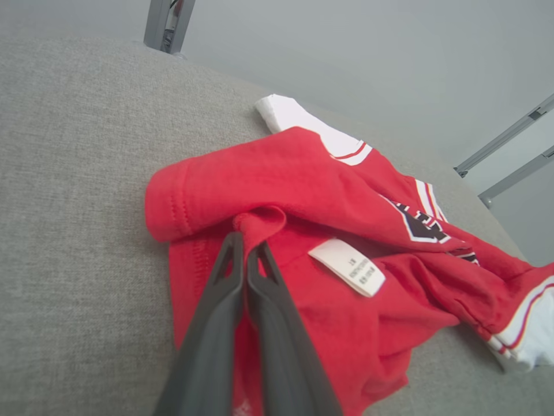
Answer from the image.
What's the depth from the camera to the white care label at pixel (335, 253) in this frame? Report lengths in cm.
around 12.9 cm
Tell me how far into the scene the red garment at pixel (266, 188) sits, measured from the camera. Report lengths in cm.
around 12.0 cm
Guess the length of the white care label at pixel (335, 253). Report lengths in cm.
around 3.1 cm
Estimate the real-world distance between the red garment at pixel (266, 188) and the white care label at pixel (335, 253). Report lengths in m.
around 0.044 m
